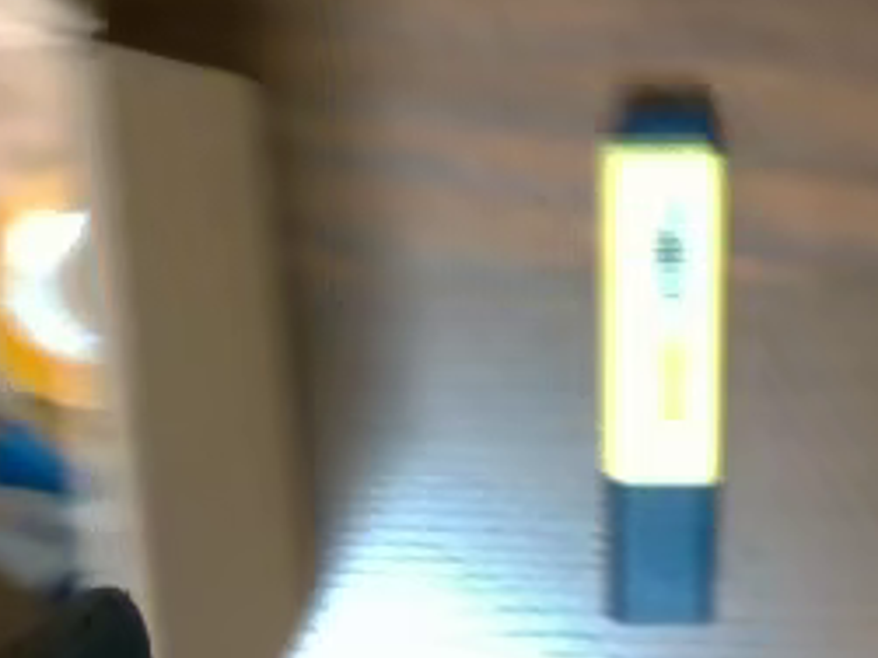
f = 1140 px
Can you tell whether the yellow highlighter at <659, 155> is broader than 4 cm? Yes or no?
no
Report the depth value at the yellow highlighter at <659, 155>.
~24.8 cm
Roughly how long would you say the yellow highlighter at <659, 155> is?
~12.0 cm
